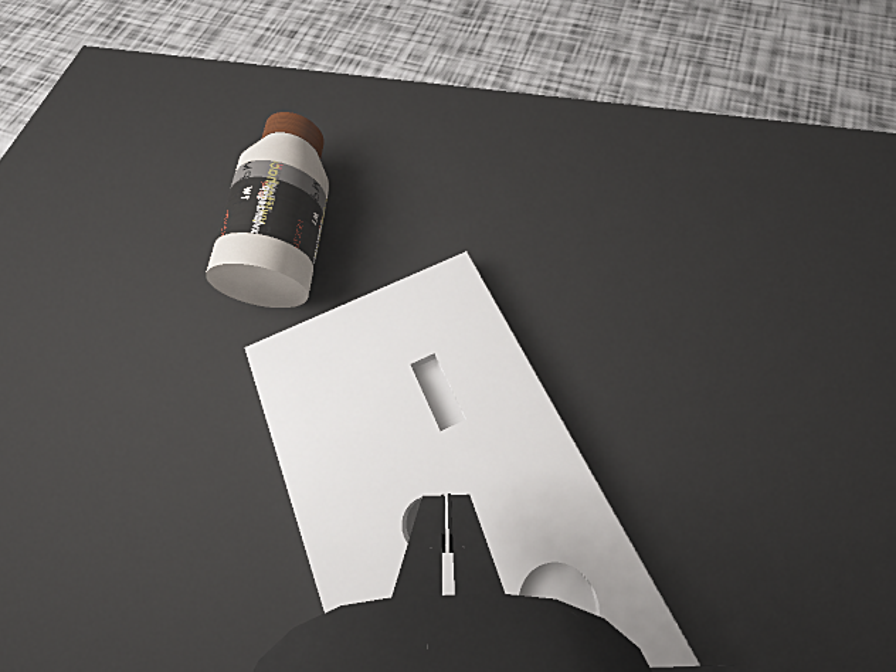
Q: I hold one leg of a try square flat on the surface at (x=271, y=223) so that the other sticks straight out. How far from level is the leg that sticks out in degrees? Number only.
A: 63
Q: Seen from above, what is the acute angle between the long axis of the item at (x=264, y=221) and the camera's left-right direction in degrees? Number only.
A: 87
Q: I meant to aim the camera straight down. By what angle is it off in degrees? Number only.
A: 21
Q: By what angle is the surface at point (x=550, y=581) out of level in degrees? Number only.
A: 0
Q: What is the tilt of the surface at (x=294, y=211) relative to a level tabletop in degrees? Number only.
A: 49
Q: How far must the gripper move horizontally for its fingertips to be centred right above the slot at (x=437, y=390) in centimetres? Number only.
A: 4.6
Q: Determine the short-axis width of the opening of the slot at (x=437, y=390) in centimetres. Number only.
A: 1.2
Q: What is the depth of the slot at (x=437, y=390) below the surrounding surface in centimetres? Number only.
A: 0.7
